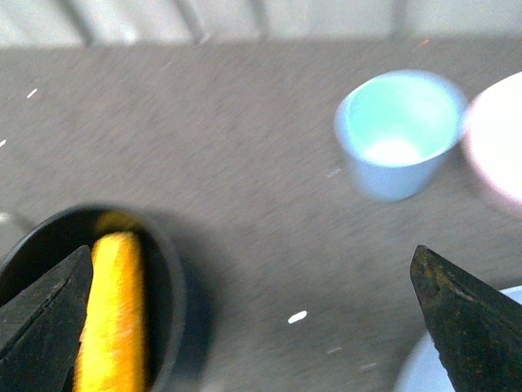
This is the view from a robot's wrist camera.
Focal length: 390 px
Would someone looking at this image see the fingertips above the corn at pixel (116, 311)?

Yes.

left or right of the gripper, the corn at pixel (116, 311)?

The corn at pixel (116, 311)? left.

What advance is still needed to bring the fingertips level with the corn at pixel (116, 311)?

The corn at pixel (116, 311): 12.7cm.

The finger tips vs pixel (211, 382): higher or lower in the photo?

The finger tips are higher in the photo.

